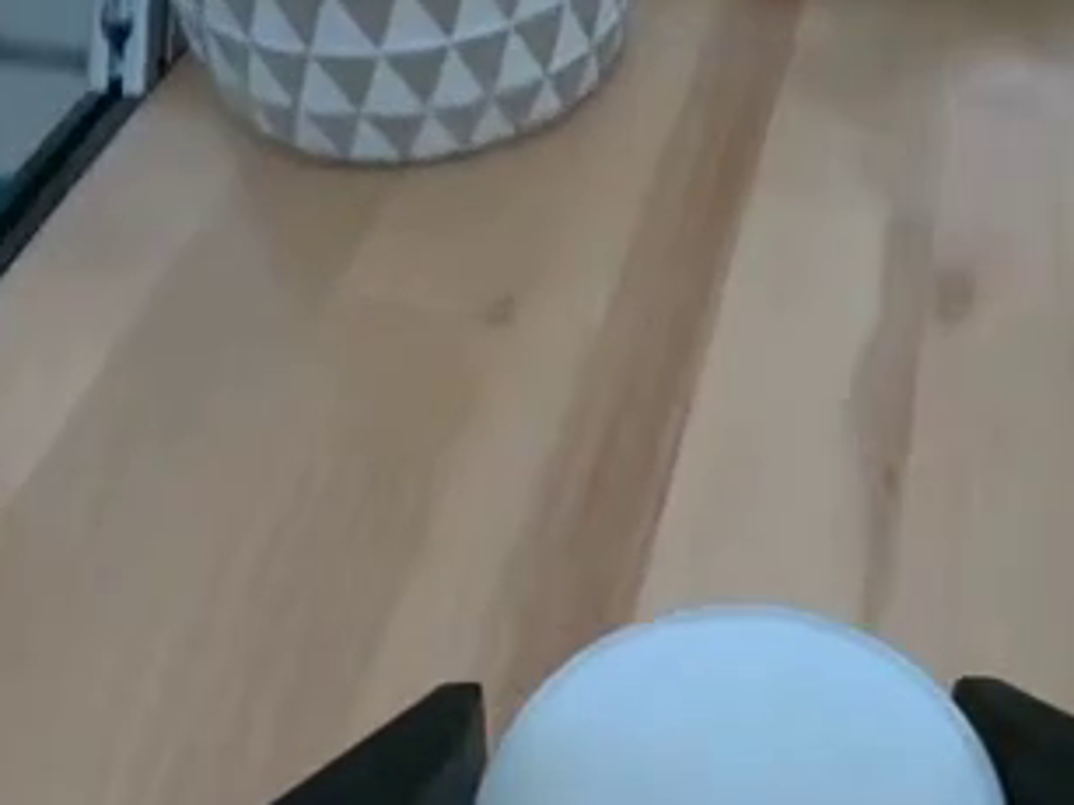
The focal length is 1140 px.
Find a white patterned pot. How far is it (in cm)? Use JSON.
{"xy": [407, 19], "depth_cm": 26.8}
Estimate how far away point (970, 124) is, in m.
0.303
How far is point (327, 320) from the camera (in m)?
0.274
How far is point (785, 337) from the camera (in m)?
0.261
